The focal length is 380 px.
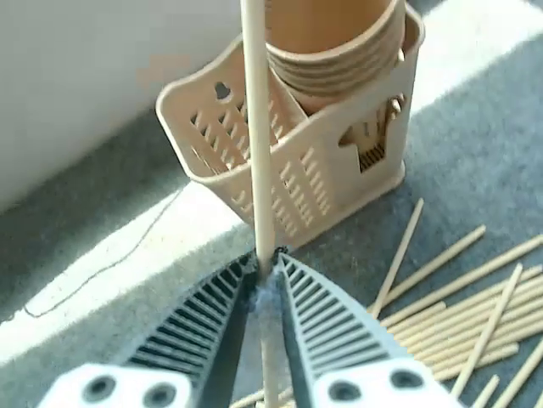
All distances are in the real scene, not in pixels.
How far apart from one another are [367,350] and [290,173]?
0.523ft

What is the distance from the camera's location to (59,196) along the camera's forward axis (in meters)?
0.428

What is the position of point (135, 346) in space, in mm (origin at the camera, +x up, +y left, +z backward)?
(-32, 30, -87)

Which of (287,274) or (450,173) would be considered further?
(450,173)

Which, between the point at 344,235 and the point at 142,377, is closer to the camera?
the point at 142,377

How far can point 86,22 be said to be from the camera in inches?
13.29

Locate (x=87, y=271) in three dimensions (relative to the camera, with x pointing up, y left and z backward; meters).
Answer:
(-0.067, 0.182, -0.383)

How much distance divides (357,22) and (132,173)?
0.283 meters

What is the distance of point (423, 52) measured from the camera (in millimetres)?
382

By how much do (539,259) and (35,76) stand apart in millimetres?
454

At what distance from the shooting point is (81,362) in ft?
1.144

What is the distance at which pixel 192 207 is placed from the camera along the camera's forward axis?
0.383m

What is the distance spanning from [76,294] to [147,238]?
8.6cm

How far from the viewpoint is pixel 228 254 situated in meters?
0.355

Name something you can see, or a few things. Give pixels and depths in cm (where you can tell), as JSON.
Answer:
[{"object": "upright chopstick", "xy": [254, 127]}, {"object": "cups", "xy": [339, 50], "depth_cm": 17.6}, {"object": "basket", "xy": [321, 191], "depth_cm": 28.6}]

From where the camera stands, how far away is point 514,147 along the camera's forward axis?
32.7 centimetres

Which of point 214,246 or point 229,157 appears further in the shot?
point 214,246

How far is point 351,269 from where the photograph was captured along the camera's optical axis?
1.059 feet
